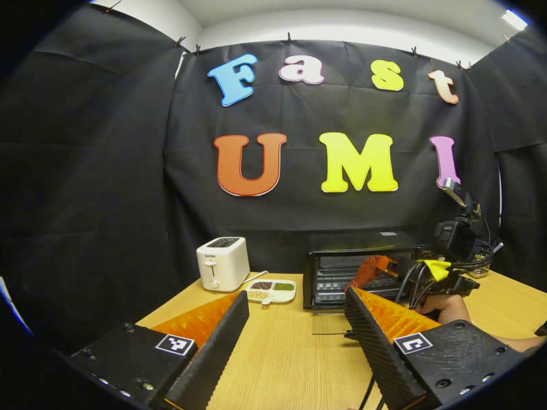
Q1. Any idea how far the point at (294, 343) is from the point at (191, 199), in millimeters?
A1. about 782 millimeters

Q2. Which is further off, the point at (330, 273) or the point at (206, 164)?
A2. the point at (206, 164)

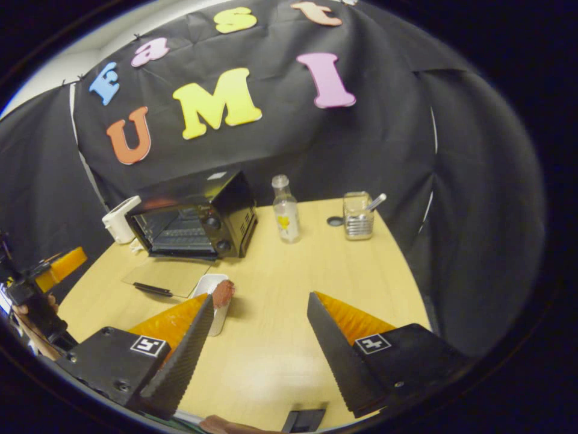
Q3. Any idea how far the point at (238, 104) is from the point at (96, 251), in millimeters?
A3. about 1259 millimeters

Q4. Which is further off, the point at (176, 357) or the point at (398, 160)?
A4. the point at (398, 160)

